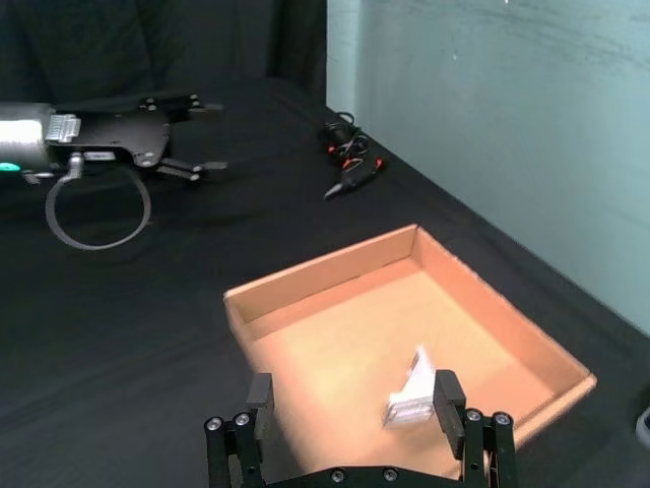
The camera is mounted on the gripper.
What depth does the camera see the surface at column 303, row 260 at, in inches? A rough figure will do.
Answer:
~16 in
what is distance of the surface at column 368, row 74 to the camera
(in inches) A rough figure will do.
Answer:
~41 in
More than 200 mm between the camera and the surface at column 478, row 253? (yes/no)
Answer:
yes
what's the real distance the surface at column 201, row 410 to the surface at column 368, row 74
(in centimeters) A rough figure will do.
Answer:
~96 cm
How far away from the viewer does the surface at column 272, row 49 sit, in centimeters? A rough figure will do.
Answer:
~88 cm
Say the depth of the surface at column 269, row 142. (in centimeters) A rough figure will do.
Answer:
~60 cm
